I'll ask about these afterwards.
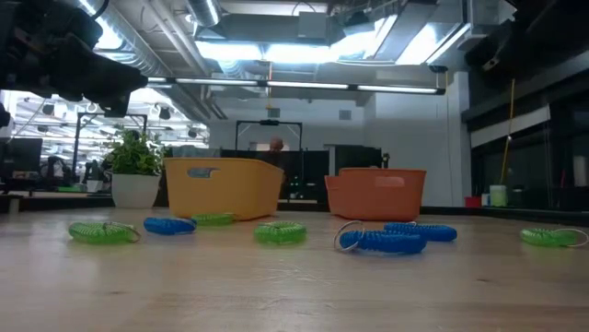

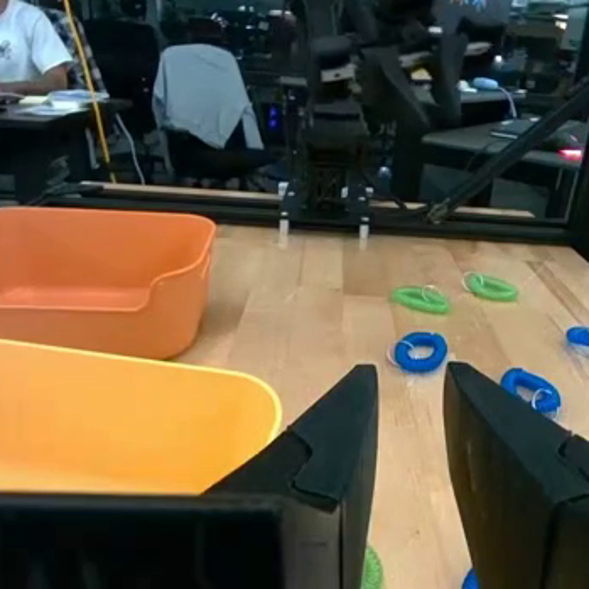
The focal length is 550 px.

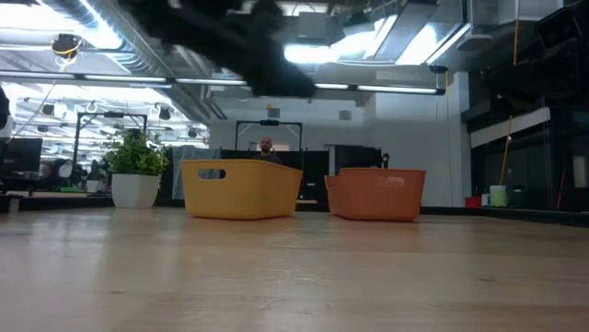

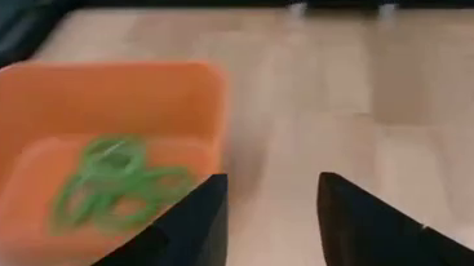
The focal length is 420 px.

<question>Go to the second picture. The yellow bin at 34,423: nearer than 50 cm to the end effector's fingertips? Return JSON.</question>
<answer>{"estimate": true}</answer>
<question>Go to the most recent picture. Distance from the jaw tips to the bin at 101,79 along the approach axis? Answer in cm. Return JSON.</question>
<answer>{"estimate_cm": 23.4}</answer>
